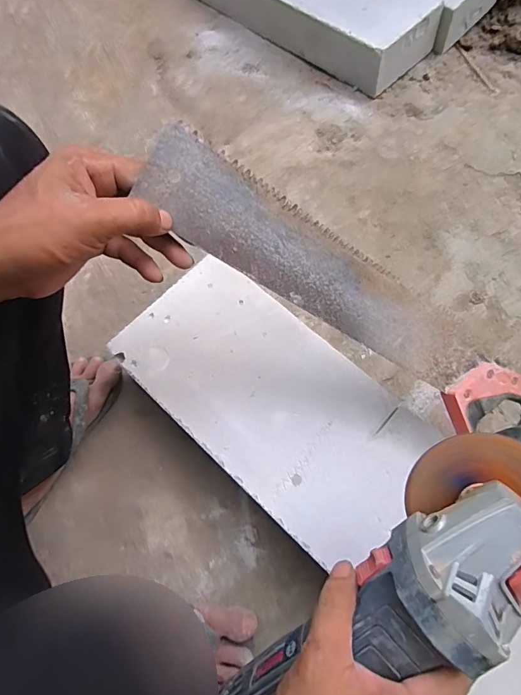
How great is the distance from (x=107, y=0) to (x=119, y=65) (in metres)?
0.263

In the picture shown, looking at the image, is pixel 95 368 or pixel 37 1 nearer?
pixel 95 368

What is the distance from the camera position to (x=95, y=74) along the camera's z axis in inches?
34.07

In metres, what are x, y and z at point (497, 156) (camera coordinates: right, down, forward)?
(0.428, -0.345, 0.712)

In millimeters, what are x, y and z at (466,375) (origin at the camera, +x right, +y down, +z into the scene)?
(214, 29, 423)

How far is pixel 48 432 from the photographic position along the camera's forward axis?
1.617ft

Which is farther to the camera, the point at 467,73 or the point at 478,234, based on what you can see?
the point at 467,73

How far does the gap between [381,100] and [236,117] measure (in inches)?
11.61

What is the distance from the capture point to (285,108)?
0.822 m

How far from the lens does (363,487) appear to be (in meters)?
0.465

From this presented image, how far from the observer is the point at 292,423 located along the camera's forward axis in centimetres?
49.3

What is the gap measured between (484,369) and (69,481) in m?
0.545

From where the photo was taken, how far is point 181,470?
581mm

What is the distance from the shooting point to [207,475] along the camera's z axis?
0.578 meters

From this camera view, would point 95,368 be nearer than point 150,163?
No

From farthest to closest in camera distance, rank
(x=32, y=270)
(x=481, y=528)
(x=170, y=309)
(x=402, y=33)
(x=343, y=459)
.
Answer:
1. (x=402, y=33)
2. (x=170, y=309)
3. (x=343, y=459)
4. (x=32, y=270)
5. (x=481, y=528)

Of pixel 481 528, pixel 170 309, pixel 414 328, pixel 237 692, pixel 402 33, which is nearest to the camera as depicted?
pixel 481 528

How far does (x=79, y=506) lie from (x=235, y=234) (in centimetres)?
45.2

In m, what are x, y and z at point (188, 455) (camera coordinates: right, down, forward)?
(-0.097, 0.146, 0.586)

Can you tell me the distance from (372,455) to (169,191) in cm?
35.2

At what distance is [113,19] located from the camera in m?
0.932

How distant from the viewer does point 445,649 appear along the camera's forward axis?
0.710 ft

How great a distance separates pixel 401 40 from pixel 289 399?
0.720 m
